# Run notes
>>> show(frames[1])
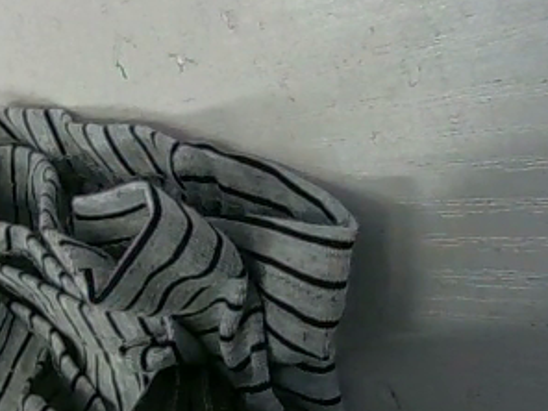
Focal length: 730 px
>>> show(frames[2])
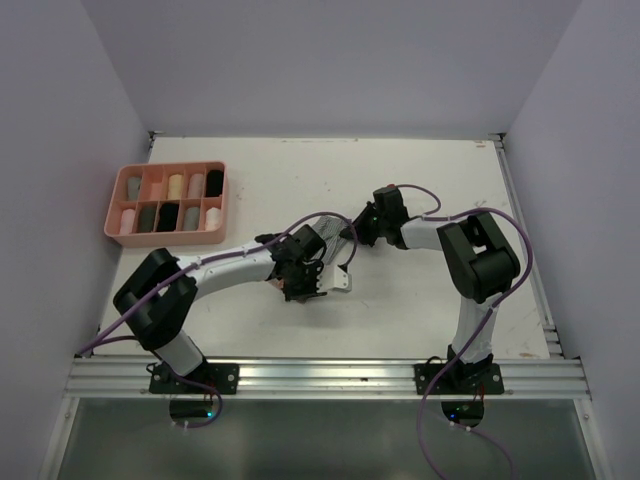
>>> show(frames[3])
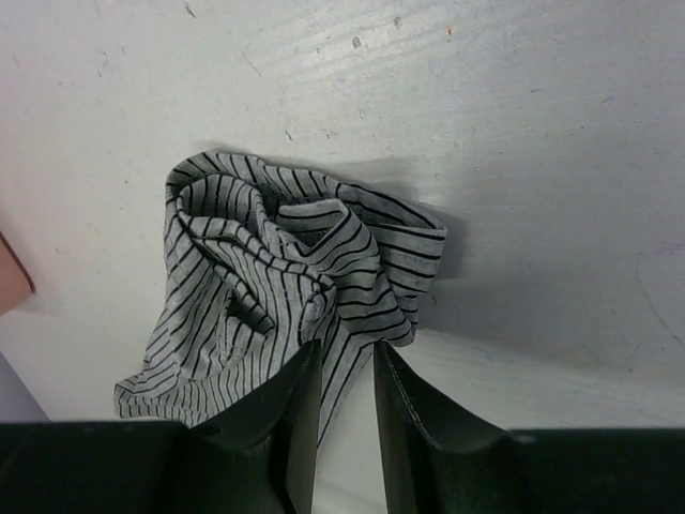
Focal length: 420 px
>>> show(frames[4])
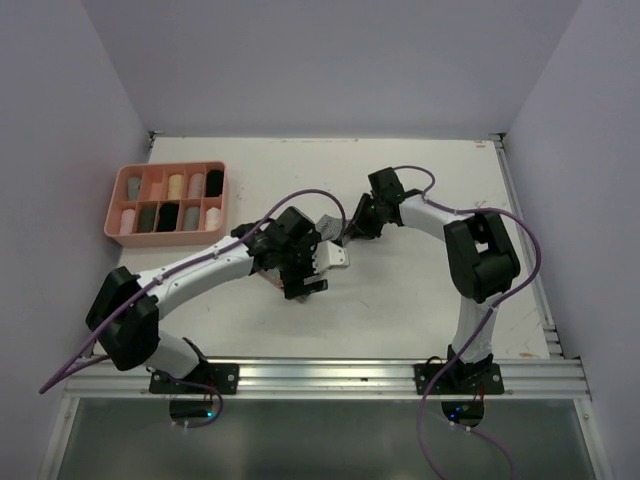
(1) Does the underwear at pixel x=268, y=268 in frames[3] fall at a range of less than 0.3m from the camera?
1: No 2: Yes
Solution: 2
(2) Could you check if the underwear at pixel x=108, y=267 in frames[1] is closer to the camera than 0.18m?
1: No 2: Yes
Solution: 2
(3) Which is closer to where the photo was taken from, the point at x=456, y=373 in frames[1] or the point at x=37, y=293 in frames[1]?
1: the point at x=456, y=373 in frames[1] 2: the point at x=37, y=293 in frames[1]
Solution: 1
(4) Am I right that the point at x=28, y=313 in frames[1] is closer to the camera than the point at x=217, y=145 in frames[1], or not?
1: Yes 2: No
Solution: 2
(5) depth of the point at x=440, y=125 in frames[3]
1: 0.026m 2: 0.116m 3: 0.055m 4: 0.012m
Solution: 2
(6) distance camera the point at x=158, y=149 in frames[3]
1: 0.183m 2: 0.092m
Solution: 1
